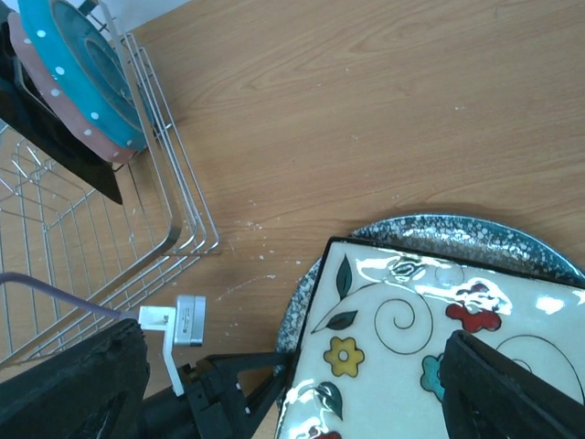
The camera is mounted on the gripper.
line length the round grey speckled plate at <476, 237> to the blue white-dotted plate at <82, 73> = 40.5 centimetres
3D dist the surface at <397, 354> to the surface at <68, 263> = 49.7 centimetres
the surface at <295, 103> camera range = 42.6 centimetres
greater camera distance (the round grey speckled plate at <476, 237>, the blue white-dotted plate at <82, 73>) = the blue white-dotted plate
